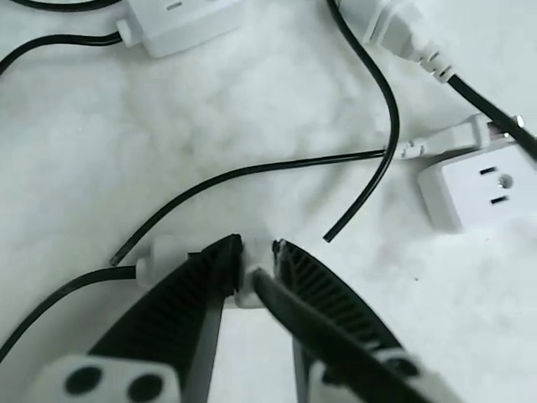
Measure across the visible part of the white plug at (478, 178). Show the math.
Physical size ≈ 2.8 cm
Endpoints: (471, 154), (493, 223)
Size in the image = √((493 - 471)² + (223 - 154)²) = 72 px
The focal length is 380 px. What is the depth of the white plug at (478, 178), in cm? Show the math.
Depth = focal length · physical size / size in the image = 380 · 2.8 / 72 = 14.8 cm
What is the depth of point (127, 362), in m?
0.08
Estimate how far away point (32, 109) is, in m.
0.18
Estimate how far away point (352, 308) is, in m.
0.10
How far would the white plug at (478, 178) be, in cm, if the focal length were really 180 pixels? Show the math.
Depth = focal length · physical size / size in the image = 180 · 2.8 / 72 = 7.0 cm
